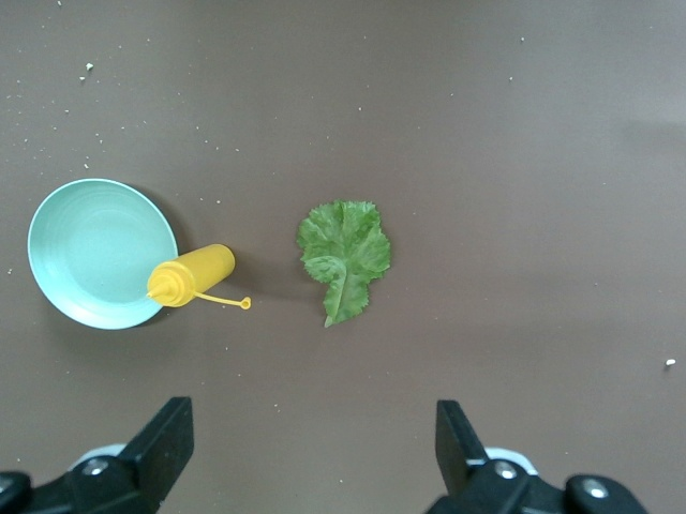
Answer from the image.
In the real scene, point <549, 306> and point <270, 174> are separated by forty-one centimetres, point to point.
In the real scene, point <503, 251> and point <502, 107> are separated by eighteen centimetres, point to point.
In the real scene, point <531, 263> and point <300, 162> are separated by thirty-three centimetres, point to point.
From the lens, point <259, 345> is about fifty-eight centimetres away.
